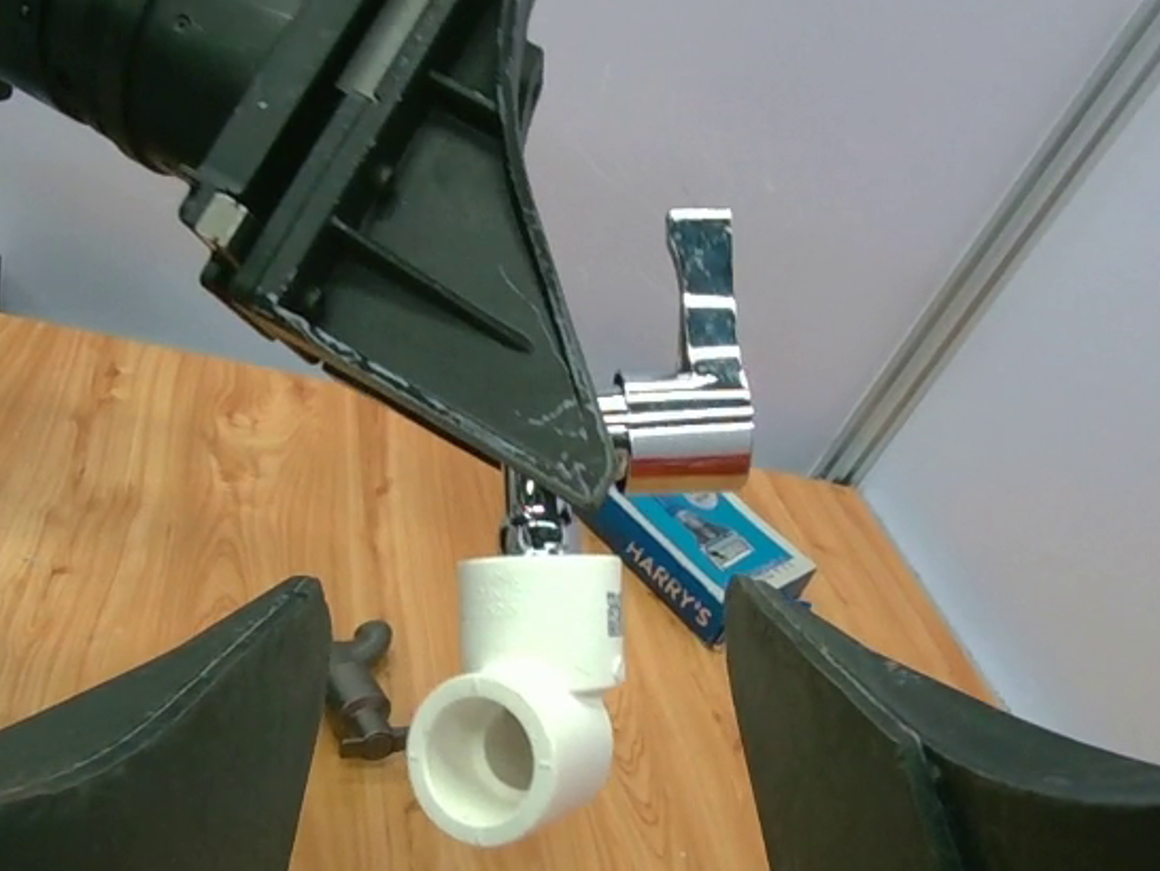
### More than 0.094 metres wide: is that true of the white elbow fitting at (510,733)?
[1] No [2] Yes
[1]

### Looking at this photo, what's the depth of the white elbow fitting at (510,733)?
[1] 0.813 metres [2] 1.671 metres [3] 0.395 metres [4] 0.192 metres
[4]

### How long is the white elbow fitting at (510,733) physically?
[1] 0.084 metres [2] 0.056 metres
[2]

